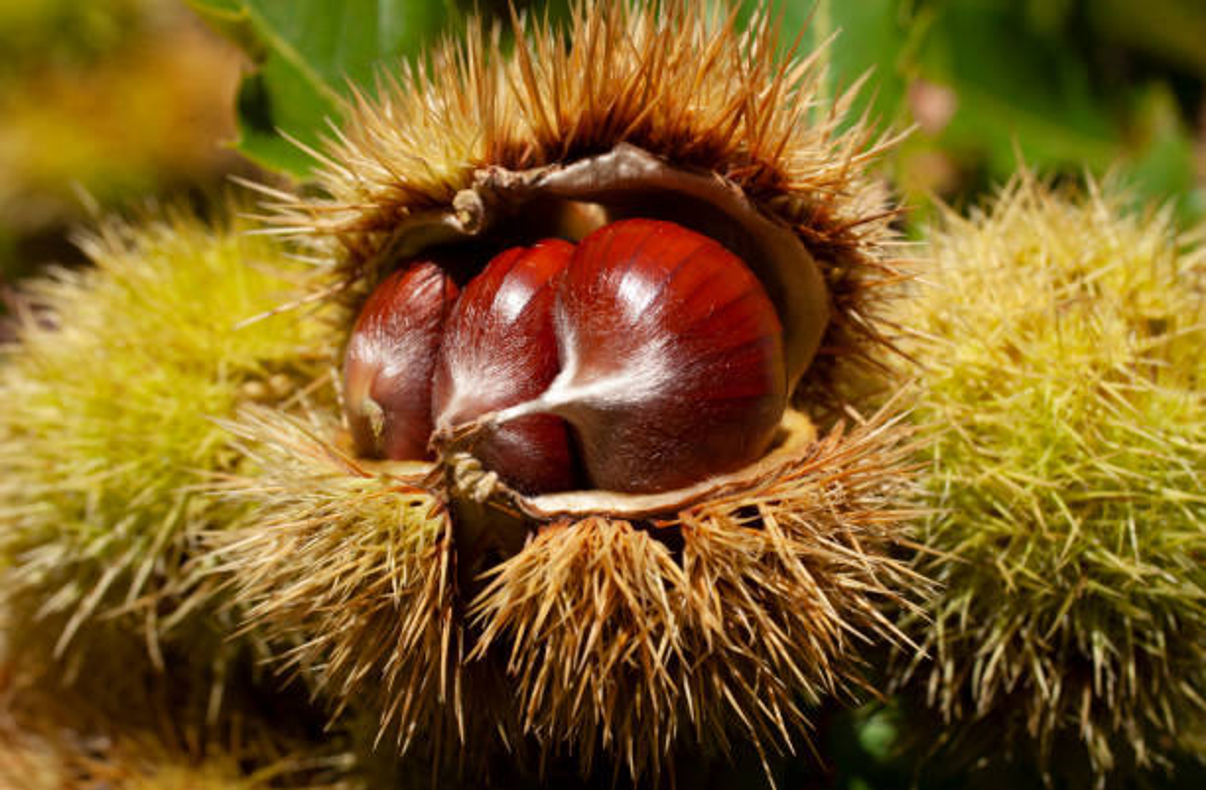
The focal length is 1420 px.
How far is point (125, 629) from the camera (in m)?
0.20
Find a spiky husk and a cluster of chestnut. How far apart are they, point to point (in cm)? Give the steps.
Spiky husk: pixel (576, 601), depth ≈ 14.7 cm
Cluster of chestnut: pixel (576, 361), depth ≈ 15.2 cm
Gap in the image plane ≈ 2.5 cm
Depth gap = 15.2 - 14.7 = 0.5 cm
Total distance = sqrt(gap in the image plane^2 + depth gap^2) = sqrt(2.5^2 + 0.5^2) = 2.5 cm
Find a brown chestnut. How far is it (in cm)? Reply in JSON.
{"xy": [663, 359], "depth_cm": 15.0}
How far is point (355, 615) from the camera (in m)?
0.16
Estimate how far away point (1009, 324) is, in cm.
17.5
